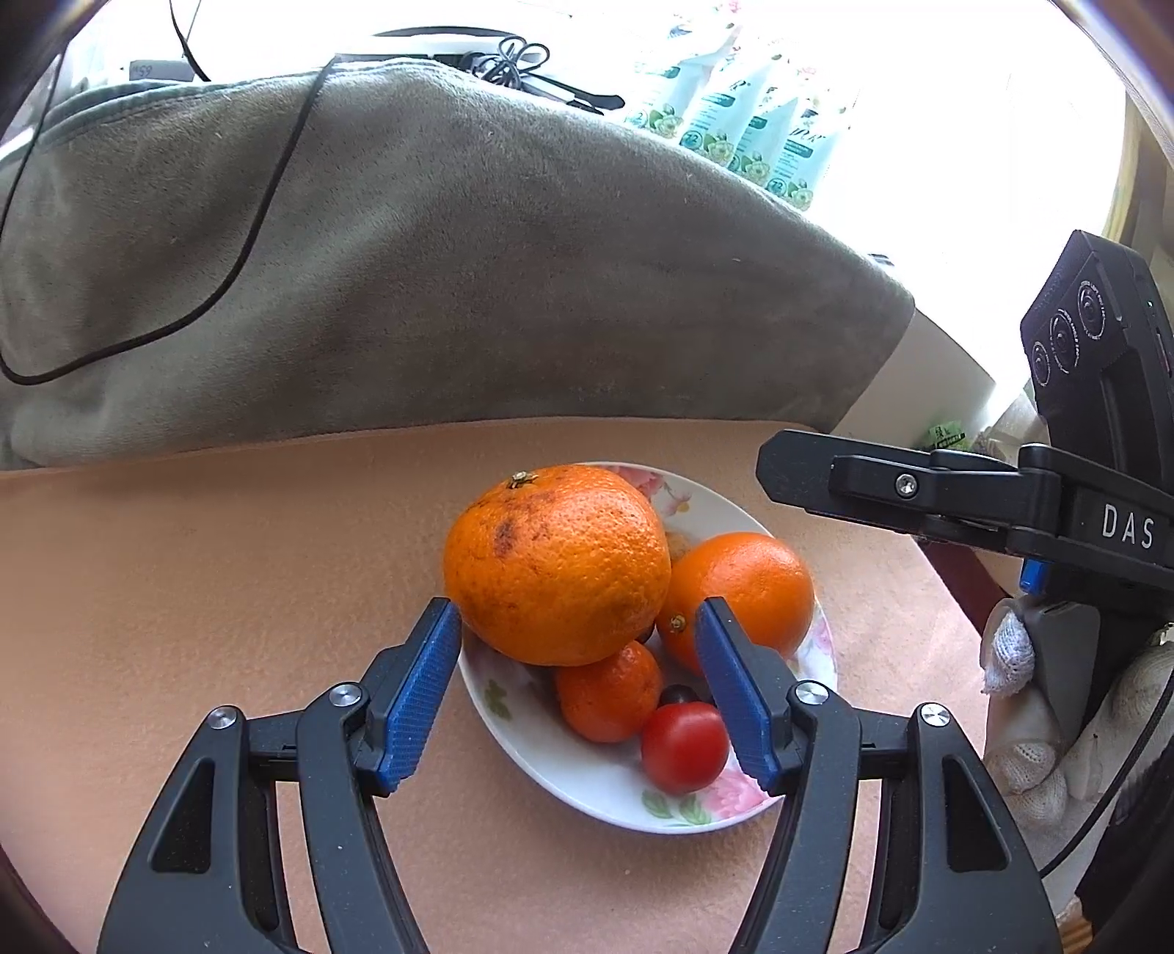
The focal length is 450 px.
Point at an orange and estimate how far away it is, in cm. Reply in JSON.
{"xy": [556, 564], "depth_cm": 11.6}
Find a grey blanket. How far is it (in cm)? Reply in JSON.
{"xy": [467, 249], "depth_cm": 16.4}
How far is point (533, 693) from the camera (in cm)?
14.9
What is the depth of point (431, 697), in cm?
8.8
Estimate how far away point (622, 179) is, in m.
0.171
